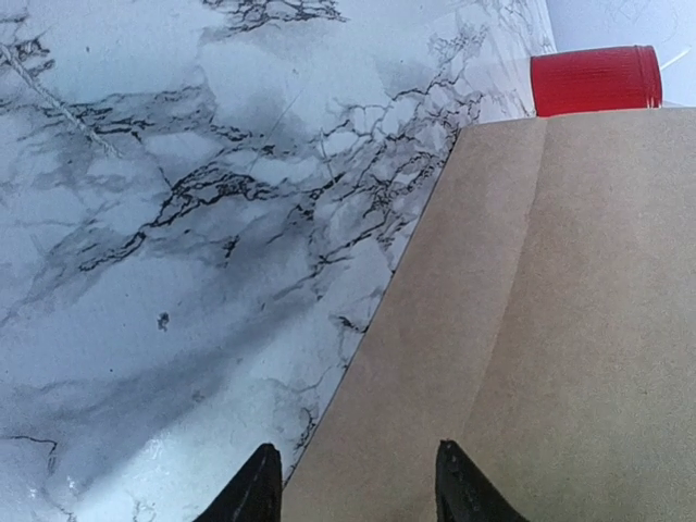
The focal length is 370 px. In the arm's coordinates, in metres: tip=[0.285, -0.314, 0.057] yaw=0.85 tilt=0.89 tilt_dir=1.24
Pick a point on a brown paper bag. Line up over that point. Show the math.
Brown paper bag: at (530, 336)
Where the gripper would land: (258, 404)
Gap right in the picture ~ 0.065 m
Gap up in the picture ~ 0.023 m
Picture right, in the arm's axes = (cos(yaw), sin(yaw)) = (cos(0.85), sin(0.85)) = (0.660, 0.751)
Picture up, in the arm's axes = (-sin(yaw), cos(yaw)) = (-0.751, 0.660)
Move = gap right * picture right + gap up * picture up = 0.065 * (0.660, 0.751) + 0.023 * (-0.751, 0.660) = (0.026, 0.064) m
New position = tip + move = (0.285, -0.314) + (0.026, 0.064) = (0.311, -0.250) m
Length of the move = sqrt(0.026**2 + 0.064**2) = 0.069 m
Lined up to begin with (within 0.02 m)? 0.069 >= 0.02, so no
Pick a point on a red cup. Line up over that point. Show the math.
Red cup: at (612, 78)
Where the gripper would land: (258, 404)
Gap right in the picture ~ 0.357 m
Gap up in the picture ~ 0.223 m
Picture right, in the arm's axes = (cos(yaw), sin(yaw)) = (cos(0.85), sin(0.85)) = (0.660, 0.751)
Picture up, in the arm's axes = (-sin(yaw), cos(yaw)) = (-0.751, 0.660)
Move = gap right * picture right + gap up * picture up = 0.357 * (0.660, 0.751) + 0.223 * (-0.751, 0.660) = (0.068, 0.415) m
New position = tip + move = (0.285, -0.314) + (0.068, 0.415) = (0.353, 0.101) m
Length of the move = sqrt(0.068**2 + 0.415**2) = 0.421 m
Lined up to begin with (within 0.02 m)? 0.421 >= 0.02, so no
